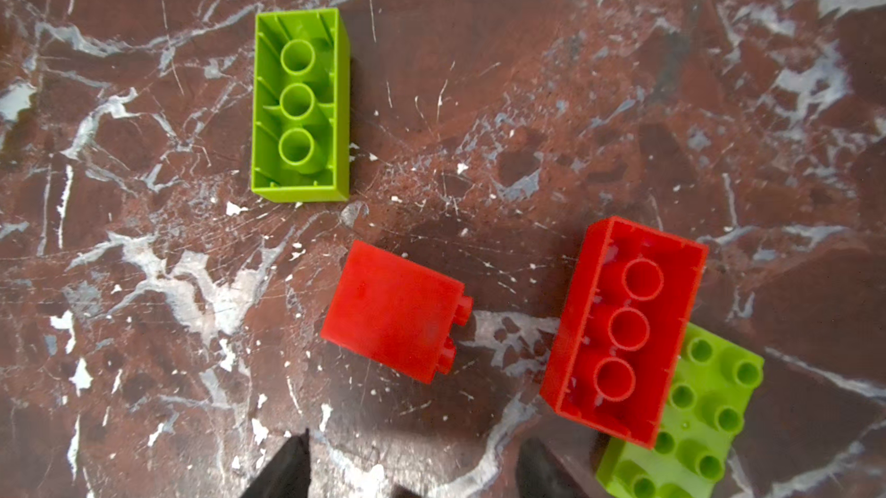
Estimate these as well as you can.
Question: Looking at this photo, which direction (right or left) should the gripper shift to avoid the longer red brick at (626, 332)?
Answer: left

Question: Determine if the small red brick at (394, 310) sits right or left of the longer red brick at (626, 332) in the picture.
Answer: left

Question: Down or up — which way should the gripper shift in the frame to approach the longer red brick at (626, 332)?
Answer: up

